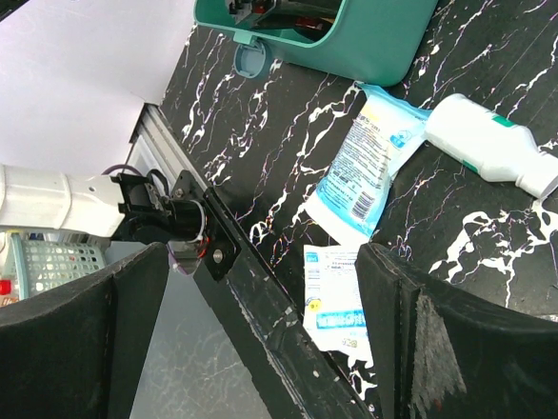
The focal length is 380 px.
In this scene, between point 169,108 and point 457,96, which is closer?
point 457,96

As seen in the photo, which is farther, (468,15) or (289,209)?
(289,209)

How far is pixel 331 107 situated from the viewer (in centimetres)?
42.3

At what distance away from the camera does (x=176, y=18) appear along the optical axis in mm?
660

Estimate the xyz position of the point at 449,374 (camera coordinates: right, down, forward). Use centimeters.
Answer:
(3.3, 3.2, 7.1)

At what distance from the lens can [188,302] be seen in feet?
1.975

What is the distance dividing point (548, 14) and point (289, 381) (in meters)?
0.432

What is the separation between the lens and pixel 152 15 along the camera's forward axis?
63.8 cm

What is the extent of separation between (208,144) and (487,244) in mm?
425

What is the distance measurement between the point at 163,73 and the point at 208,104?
0.184 meters

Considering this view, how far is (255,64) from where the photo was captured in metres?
0.360

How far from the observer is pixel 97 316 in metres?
0.089

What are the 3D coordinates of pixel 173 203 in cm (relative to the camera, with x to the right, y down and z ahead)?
(-14.9, -0.9, 53.1)

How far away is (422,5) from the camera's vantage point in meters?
0.322

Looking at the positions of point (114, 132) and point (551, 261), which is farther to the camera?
point (114, 132)

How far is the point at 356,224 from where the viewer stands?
37.2 centimetres

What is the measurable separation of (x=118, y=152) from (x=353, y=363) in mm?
637

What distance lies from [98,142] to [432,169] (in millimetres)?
649

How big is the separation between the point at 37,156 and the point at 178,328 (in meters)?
0.418

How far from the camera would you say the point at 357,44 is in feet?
0.973

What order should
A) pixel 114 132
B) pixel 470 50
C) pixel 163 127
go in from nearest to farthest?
pixel 470 50 → pixel 163 127 → pixel 114 132

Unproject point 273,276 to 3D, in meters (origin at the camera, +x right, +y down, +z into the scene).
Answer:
(-0.006, 0.084, 0.472)

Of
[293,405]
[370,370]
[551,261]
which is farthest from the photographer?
[293,405]
